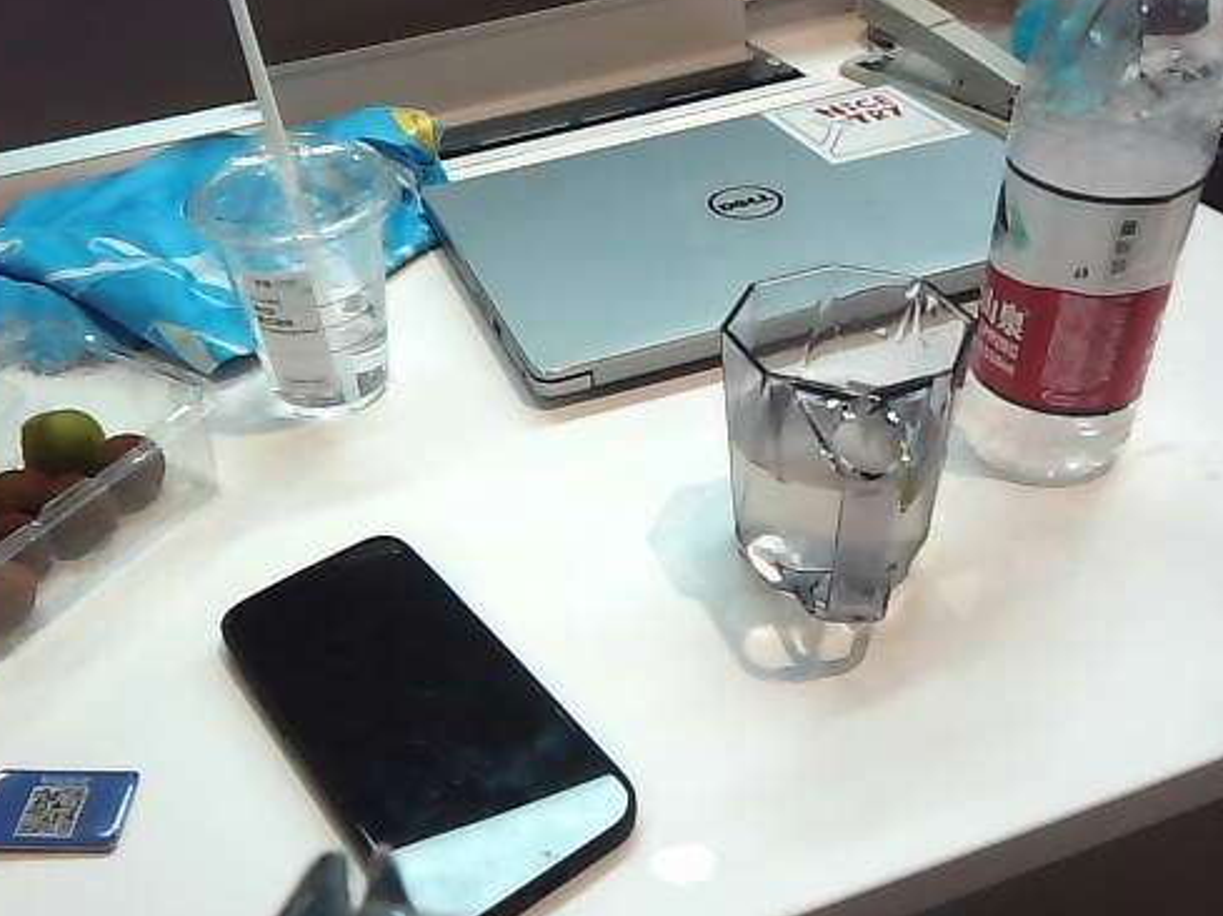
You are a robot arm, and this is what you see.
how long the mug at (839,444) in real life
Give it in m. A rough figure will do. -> 0.12
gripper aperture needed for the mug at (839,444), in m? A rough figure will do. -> 0.07
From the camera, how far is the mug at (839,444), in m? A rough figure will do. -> 0.35
